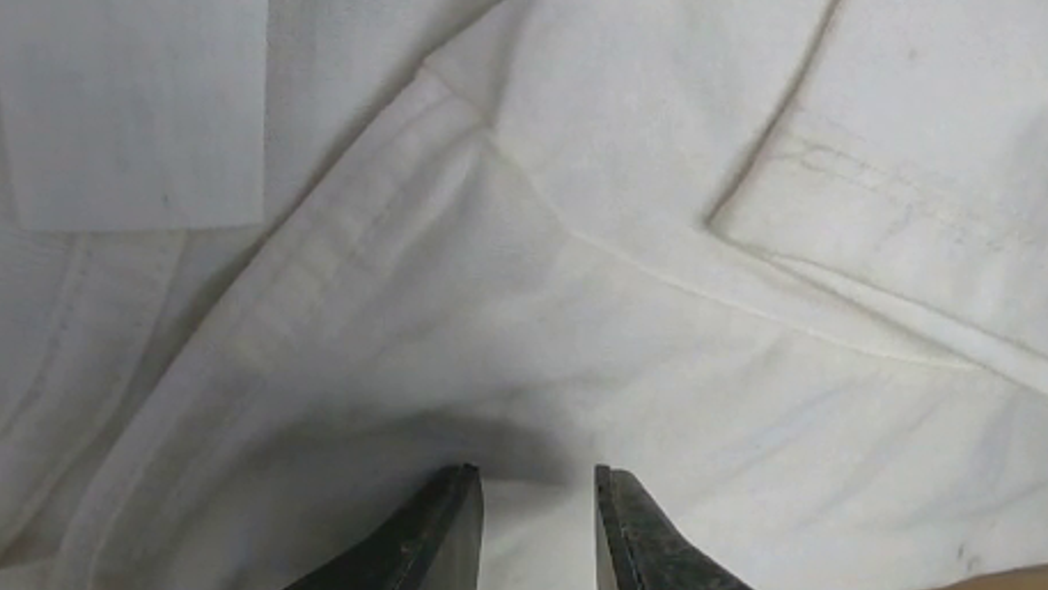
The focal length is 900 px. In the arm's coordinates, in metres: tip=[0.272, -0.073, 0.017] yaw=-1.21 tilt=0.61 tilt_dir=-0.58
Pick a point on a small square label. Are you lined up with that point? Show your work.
Small square label: at (129, 33)
Where the gripper would land if lowered straight down: (522, 468)
Gap right in the image ≈ -0.045 m
Gap up in the image ≈ 0.075 m
Image right, in the arm's axes = (cos(yaw), sin(yaw)) = (cos(-1.21), sin(-1.21)) = (0.353, -0.936)
Image up, in the arm's axes = (-sin(yaw), cos(yaw)) = (0.936, 0.353)
Move = gap right · image right + gap up · image up = -0.045 · (0.353, -0.936) + 0.075 · (0.936, 0.353) = (0.054, 0.069) m
Goal = tip + move = (0.272, -0.073) + (0.054, 0.069) = (0.326, -0.004) m
Distance to move = √(0.054² + 0.069²) = 0.088 m
Lined up (within 0.02 m)? 0.088 ≥ 0.02, so no
